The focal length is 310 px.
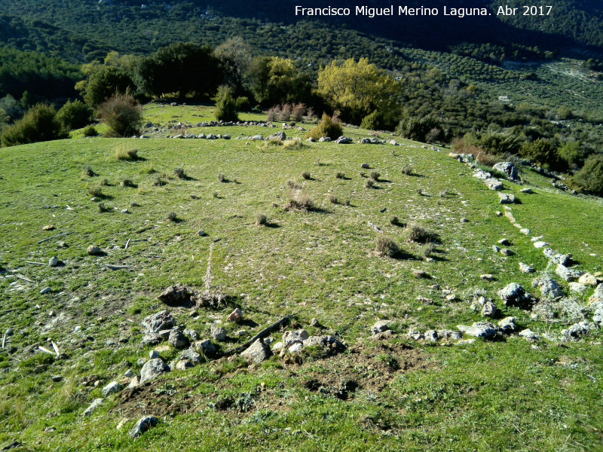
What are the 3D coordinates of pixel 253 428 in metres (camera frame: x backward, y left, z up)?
(-4.17, 0.64, -2.72)

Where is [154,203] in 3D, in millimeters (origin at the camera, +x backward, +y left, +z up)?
(-13469, 6355, 997)

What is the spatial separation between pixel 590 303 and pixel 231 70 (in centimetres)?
6128

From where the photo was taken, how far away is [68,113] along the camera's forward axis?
37.1 meters

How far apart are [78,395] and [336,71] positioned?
45985mm

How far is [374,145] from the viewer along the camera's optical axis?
21891 mm

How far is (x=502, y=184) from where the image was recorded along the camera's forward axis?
1445 centimetres

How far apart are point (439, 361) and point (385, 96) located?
4403 cm

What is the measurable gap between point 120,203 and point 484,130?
55731mm

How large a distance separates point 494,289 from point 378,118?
104ft

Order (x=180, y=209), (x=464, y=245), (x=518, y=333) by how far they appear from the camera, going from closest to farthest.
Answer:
(x=518, y=333), (x=464, y=245), (x=180, y=209)

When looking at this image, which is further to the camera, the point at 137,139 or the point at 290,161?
the point at 137,139

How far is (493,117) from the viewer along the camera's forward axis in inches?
2296

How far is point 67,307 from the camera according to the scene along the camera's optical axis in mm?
7191

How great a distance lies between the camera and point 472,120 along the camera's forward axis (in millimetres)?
57344

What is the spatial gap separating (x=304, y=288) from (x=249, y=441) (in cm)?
419

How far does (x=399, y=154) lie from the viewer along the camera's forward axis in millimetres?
19875

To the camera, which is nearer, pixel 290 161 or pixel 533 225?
pixel 533 225

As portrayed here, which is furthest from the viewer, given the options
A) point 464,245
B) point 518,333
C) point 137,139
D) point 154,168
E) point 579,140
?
point 579,140

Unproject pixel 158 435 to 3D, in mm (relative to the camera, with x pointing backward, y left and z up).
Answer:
(-4172, 1918, -2808)

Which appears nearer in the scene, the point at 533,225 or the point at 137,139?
the point at 533,225

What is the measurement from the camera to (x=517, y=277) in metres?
8.14

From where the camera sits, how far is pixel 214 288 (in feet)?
26.1
